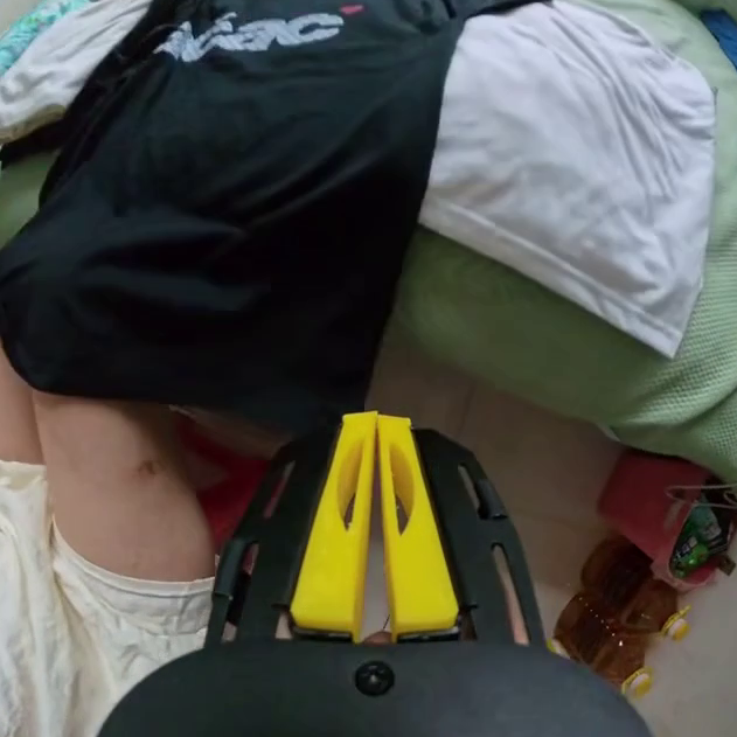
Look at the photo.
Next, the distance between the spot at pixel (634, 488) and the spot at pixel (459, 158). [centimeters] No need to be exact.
84 centimeters.
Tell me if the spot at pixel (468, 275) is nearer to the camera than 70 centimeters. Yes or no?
Yes.
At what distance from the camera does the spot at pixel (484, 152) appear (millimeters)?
221 millimeters.
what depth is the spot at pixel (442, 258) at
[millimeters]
273 millimeters.
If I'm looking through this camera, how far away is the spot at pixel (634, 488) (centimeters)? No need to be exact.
62 centimeters.
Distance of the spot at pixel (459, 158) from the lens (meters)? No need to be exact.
0.23 meters.
